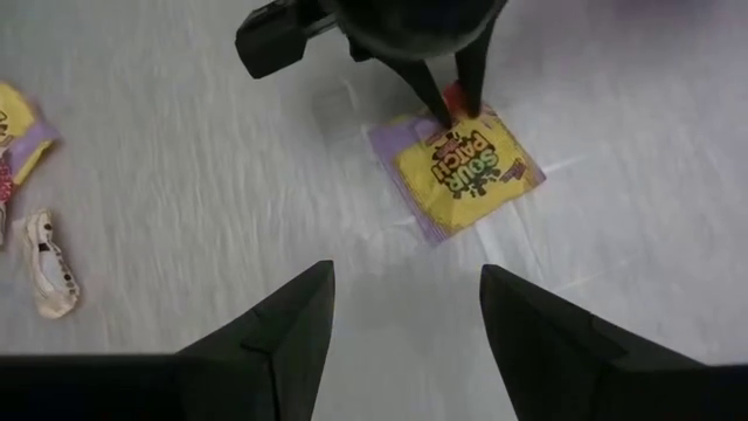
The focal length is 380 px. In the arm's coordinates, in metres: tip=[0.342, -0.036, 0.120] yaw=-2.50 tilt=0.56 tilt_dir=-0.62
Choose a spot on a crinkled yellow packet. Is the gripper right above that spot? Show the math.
Crinkled yellow packet: at (463, 168)
Where the gripper would land: (431, 277)
Error right in the image ~ 0.020 m
Error up in the image ~ 0.064 m
Image right, in the arm's axes = (cos(yaw), sin(yaw)) = (cos(-2.50), sin(-2.50)) = (-0.801, -0.598)
Image up, in the arm's axes = (-sin(yaw), cos(yaw)) = (0.598, -0.801)
Move = error right * image right + error up * image up = 0.020 * (-0.801, -0.598) + 0.064 * (0.598, -0.801) = (0.022, -0.063) m
Target = tip + move = (0.342, -0.036) + (0.022, -0.063) = (0.364, -0.099) m
Length of the move = sqrt(0.022**2 + (-0.063)**2) = 0.067 m
Lined up (within 0.02 m)? 0.067 >= 0.02, so no
